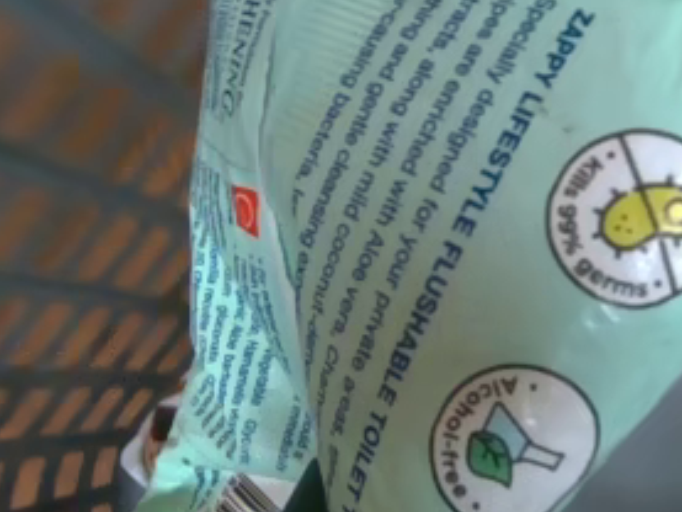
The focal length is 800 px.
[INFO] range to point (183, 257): 30.2cm
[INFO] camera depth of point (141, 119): 23.5cm
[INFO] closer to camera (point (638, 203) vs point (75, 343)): point (638, 203)
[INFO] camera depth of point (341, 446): 6.8cm
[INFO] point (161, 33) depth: 21.7cm
